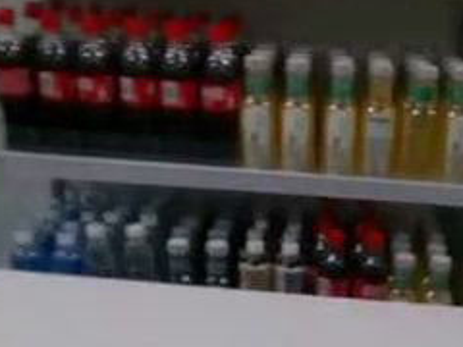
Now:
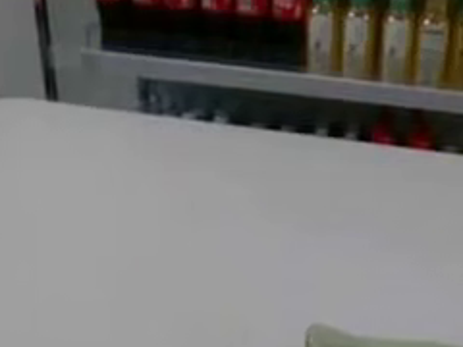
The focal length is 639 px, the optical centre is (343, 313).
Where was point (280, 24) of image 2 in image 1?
[211, 116]
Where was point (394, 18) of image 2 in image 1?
[336, 107]
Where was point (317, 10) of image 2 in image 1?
[251, 101]
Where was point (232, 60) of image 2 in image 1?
[159, 157]
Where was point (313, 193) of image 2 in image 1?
out of view
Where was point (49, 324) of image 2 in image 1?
out of view
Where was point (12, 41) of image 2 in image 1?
out of view
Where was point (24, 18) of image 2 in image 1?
out of view
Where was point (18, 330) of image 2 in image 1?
out of view
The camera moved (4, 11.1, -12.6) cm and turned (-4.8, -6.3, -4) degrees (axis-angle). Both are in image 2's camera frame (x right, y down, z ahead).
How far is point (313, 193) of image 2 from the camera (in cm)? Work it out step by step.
Match in image 1: out of view, so can't triangulate
Depth: about 48.2 cm
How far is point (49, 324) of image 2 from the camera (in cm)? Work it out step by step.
Match in image 1: out of view, so can't triangulate
Depth: about 30.7 cm
